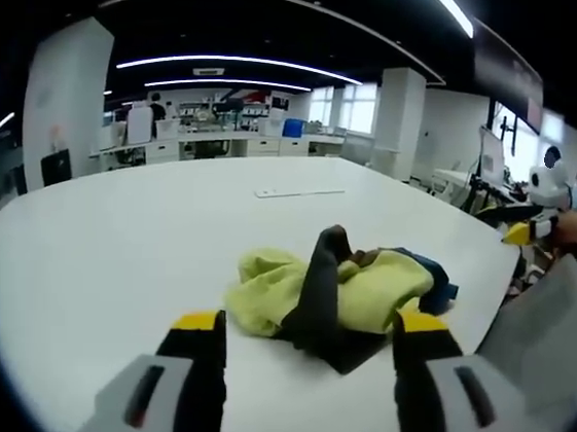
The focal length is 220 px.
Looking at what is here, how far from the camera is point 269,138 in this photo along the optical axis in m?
2.489

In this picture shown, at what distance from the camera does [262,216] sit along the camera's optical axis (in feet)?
1.607

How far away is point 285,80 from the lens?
6050 millimetres

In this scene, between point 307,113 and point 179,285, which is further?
point 307,113

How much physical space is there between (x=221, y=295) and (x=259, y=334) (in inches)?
3.13

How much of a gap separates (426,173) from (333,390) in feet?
18.631

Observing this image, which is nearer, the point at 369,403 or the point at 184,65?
the point at 369,403

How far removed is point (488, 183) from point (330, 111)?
21.049ft

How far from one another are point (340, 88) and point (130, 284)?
281.67 inches

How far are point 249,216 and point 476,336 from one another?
0.497 metres

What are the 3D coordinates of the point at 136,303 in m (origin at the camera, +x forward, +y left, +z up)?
(0.221, 0.209, -0.115)

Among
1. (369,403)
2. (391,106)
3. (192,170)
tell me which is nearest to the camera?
(369,403)

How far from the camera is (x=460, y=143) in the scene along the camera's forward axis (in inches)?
142.97

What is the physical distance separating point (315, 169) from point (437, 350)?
985 mm

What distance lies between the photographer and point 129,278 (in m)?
0.260

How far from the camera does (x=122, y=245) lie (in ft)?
1.089

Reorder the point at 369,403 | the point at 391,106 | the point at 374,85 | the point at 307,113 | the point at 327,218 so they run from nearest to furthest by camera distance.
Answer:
the point at 369,403, the point at 327,218, the point at 391,106, the point at 374,85, the point at 307,113

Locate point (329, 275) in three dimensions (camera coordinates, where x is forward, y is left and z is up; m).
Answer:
(0.213, -0.041, -0.060)

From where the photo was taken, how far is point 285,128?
108.18 inches

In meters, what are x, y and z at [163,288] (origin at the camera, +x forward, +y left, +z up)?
(0.258, 0.180, -0.100)

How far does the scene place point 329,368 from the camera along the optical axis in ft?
0.585

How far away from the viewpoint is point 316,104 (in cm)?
651.6

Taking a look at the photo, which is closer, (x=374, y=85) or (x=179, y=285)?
(x=179, y=285)
